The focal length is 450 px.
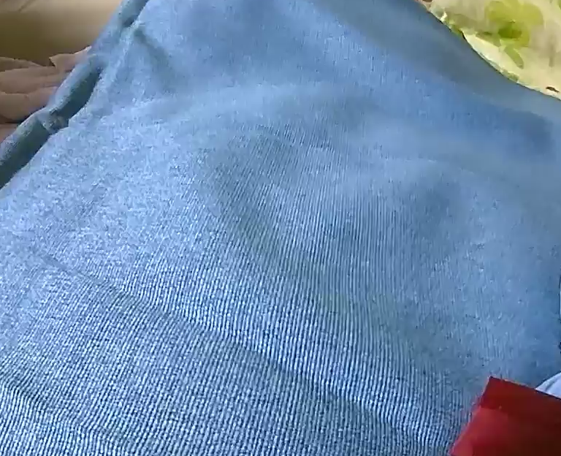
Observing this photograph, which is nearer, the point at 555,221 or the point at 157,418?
the point at 157,418

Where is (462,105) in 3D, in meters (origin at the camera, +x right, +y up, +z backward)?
(0.131, 0.094, -0.300)

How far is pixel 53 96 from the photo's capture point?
0.263m

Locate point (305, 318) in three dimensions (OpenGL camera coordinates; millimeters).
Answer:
(8, -28, -137)

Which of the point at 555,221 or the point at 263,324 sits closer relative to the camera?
the point at 263,324

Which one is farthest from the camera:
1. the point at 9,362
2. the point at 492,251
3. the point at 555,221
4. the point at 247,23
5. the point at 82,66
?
the point at 247,23

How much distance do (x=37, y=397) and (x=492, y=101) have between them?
0.354m

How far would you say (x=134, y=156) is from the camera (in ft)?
0.699

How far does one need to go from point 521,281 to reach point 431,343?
6.1 centimetres

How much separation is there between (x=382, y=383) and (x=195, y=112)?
0.190 metres

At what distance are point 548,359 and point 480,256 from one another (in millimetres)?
52

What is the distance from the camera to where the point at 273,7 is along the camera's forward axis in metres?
0.325

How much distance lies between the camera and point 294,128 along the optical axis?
0.244 metres

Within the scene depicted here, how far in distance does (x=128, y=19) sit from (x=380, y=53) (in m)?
0.195

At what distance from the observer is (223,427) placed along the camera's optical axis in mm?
105

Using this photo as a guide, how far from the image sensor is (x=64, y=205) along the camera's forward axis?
18.0 cm

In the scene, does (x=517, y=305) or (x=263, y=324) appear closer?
(x=263, y=324)

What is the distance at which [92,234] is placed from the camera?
16.4cm

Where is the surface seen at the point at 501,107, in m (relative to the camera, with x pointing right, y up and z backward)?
(0.171, 0.101, -0.311)

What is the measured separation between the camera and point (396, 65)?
316 millimetres

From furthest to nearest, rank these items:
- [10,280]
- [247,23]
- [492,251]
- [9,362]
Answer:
[247,23]
[492,251]
[10,280]
[9,362]

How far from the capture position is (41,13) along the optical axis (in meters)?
0.390

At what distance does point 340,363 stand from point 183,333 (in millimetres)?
47
